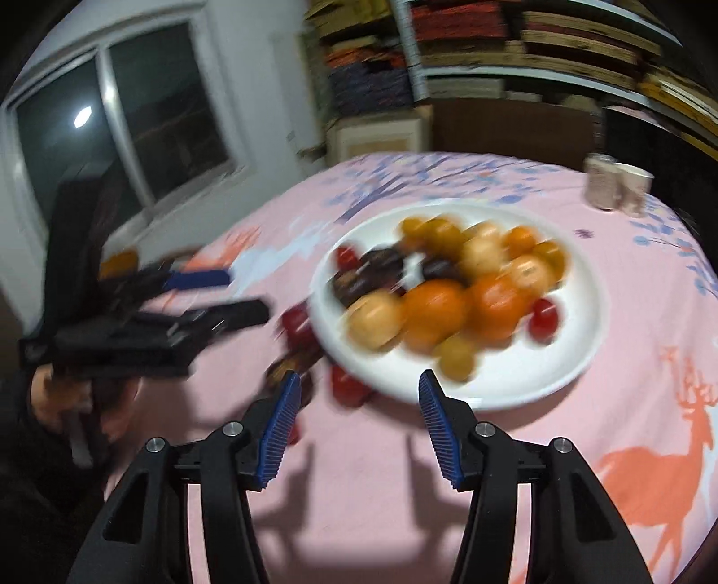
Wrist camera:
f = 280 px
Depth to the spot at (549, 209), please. 33.2 cm
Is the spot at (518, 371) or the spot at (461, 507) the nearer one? the spot at (461, 507)
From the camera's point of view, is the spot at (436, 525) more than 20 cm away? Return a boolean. false
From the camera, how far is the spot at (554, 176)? 41.6 cm
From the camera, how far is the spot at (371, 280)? 23.0 cm
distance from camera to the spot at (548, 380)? 13.3 cm
